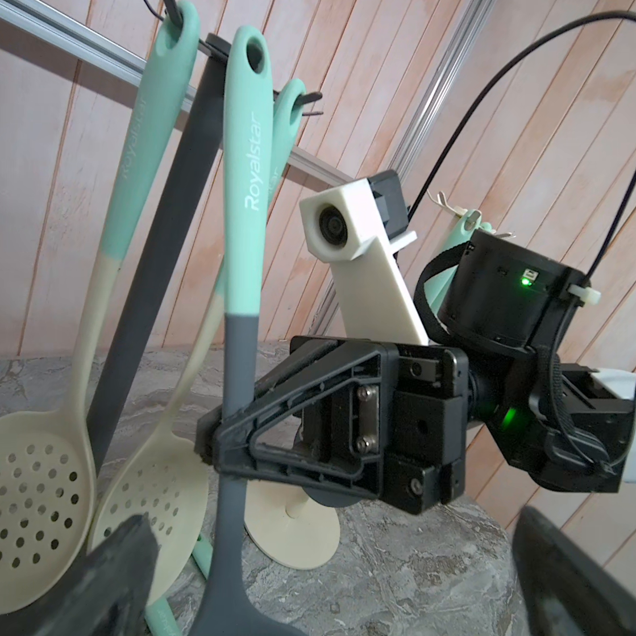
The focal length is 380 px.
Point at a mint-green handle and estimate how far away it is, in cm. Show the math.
Pixel: (168, 70)
Edges: (129, 122), (170, 135)
Span in the image = sqrt((170 - 129)^2 + (135 - 122)^2) = 43 px
Actual span ≈ 1.8 cm
Depth = focal length * actual span / span in the image = 380 * 1.8 / 43 = 15.9 cm
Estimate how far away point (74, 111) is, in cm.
43.9
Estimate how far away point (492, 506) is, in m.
0.769
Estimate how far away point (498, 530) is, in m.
0.676
